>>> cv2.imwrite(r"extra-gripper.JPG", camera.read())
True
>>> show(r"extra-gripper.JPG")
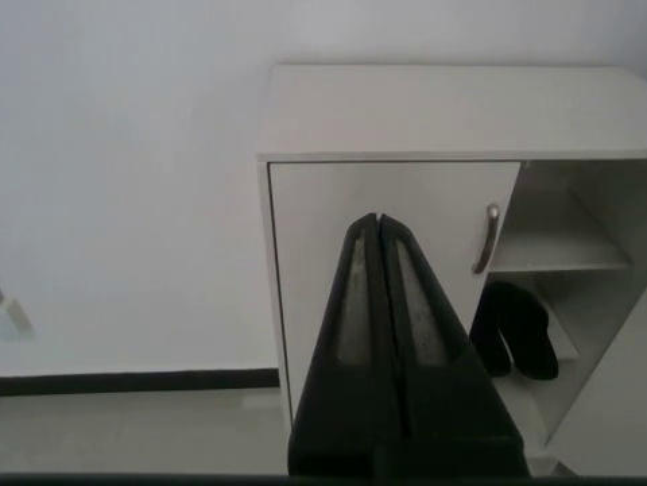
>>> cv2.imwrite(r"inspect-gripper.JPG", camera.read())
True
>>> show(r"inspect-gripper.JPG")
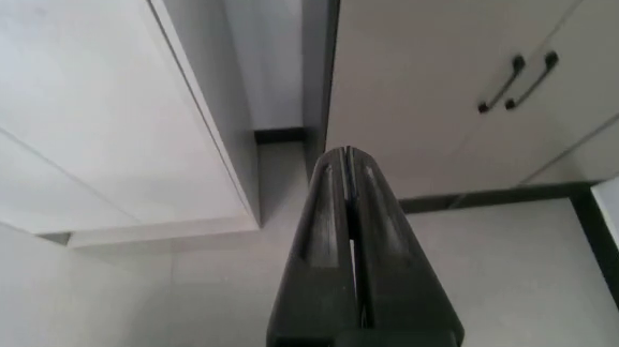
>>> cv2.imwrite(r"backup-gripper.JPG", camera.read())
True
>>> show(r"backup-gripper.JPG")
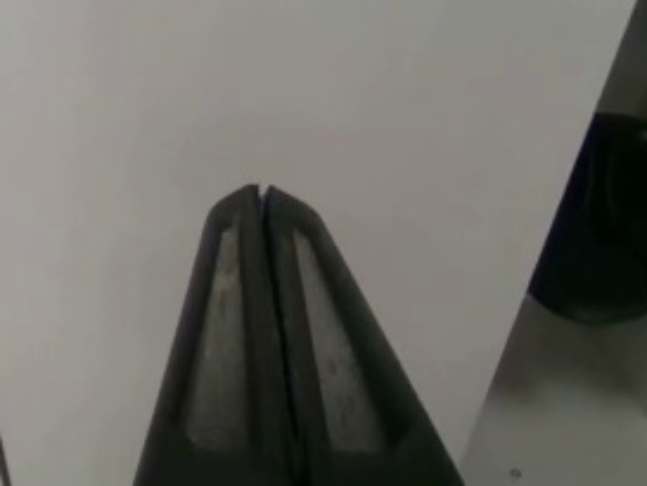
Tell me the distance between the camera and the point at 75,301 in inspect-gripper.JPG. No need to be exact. about 1026 mm
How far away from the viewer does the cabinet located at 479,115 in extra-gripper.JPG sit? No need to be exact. about 450 mm
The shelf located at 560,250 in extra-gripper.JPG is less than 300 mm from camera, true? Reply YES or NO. NO
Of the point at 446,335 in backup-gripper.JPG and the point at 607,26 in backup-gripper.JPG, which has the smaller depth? the point at 607,26 in backup-gripper.JPG
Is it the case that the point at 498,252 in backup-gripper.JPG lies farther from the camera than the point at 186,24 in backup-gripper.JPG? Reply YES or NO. YES
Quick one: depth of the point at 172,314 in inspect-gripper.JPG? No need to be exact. about 1030 mm
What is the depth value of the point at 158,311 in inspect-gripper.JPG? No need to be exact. about 1030 mm
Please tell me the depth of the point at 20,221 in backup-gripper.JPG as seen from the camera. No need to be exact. about 242 mm
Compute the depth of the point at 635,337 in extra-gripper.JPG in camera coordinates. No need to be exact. about 573 mm
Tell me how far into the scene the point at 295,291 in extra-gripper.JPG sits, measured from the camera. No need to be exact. about 471 mm
